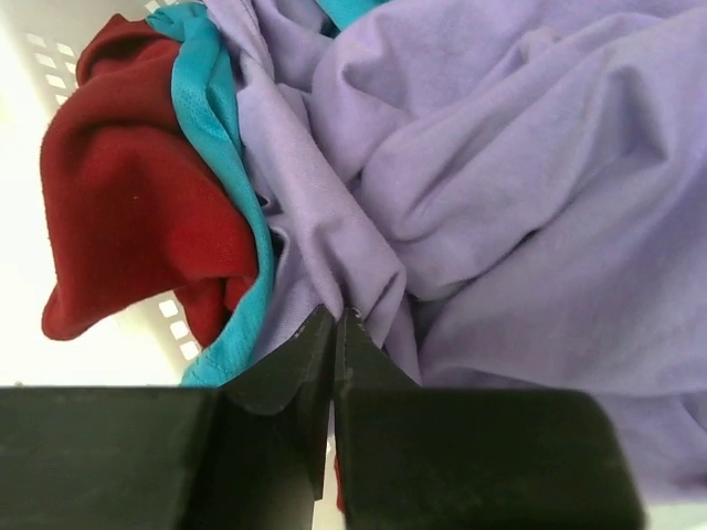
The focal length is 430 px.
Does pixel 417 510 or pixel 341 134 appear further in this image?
pixel 341 134

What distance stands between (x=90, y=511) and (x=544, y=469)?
3.2 centimetres

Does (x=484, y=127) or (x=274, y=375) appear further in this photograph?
(x=484, y=127)

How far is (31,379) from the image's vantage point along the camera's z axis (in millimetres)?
309

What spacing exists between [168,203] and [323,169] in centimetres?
4.9

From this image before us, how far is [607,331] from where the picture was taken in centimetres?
14.1

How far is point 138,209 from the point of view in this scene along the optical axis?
0.13 meters

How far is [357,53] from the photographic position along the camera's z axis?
153 millimetres

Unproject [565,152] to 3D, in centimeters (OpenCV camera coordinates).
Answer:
(6.4, -3.6, 13.0)

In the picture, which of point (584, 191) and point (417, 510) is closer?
point (417, 510)

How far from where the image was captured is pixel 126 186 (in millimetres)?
128

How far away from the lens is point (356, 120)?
155 millimetres

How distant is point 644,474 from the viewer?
147 mm

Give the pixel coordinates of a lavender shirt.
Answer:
(508,166)

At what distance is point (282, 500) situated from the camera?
6.6 cm

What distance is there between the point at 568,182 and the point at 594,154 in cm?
1.1

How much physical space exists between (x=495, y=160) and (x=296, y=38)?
0.10m

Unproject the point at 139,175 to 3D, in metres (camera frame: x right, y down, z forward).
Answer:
(-0.064, -0.029, 0.129)
